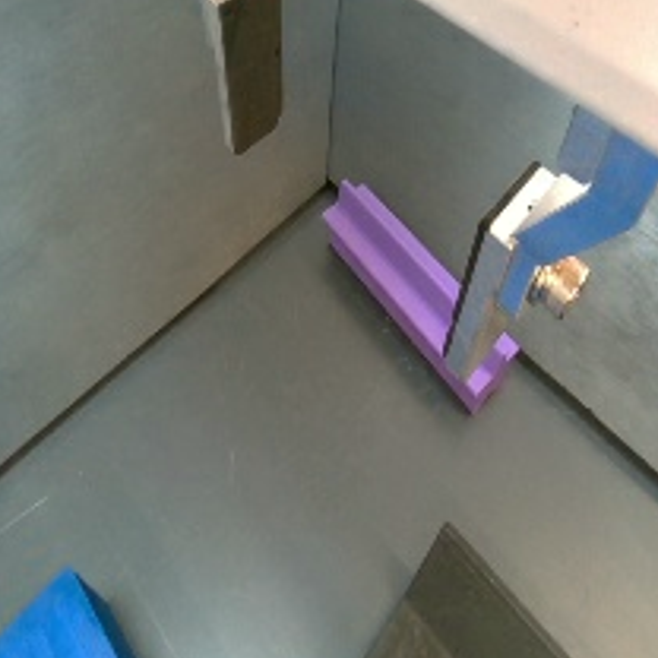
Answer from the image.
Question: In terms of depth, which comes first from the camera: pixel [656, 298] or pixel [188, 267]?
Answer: pixel [656, 298]

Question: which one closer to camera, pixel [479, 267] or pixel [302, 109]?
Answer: pixel [479, 267]

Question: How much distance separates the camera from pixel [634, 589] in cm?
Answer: 27.8 cm

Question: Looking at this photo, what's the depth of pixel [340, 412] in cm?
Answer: 32.4 cm

